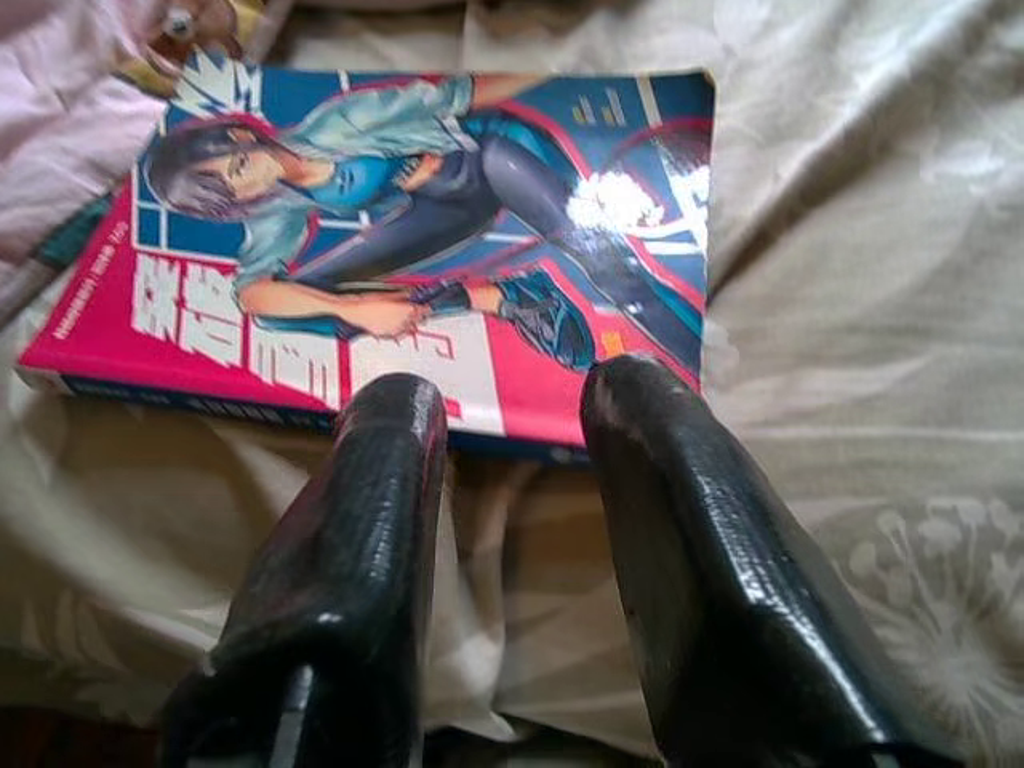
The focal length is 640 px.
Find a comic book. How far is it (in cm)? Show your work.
Location: (317, 232)
Edge pixels: (92, 241), (704, 268)
Size in the image = √((704 − 92)² + (268 − 241)²) = 613 px
True size ≈ 21.4 cm
Distance = focal length × true size ÷ size in the image = 640 × 21.4 ÷ 613 = 22.3 cm
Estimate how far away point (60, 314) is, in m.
0.212
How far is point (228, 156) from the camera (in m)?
0.246
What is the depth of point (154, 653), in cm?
21.2
